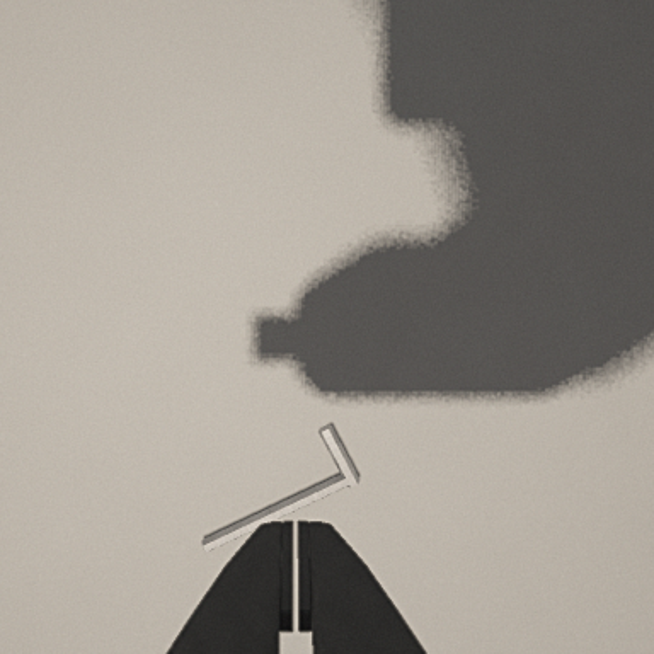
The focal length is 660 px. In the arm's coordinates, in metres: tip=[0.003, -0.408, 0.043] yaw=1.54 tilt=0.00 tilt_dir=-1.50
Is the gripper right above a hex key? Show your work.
Hex key: pixel (295, 501)
Going straight down, the gripper lands at: (295, 415)
Gap right in the image ≈ 0.000 m
Gap up in the image ≈ -0.029 m
Image right, in the arm's axes = (cos(yaw), sin(yaw)) = (cos(1.54), sin(1.54)) = (0.031, 1.000)
Image up, in the arm's axes = (-sin(yaw), cos(yaw)) = (-1.000, 0.031)
Move = gap right × image right + gap up × image up = 0.000 × (0.031, 1.000) + (-0.029) × (-1.000, 0.031) = (0.029, -0.001) m
Target = tip + move = (0.003, -0.408) + (0.029, -0.001) = (0.032, -0.409) m
Length of the move = √(0.029² + (-0.001)²) = 0.029 m
Lined up (within 0.02 m)? 0.029 ≥ 0.02, so no
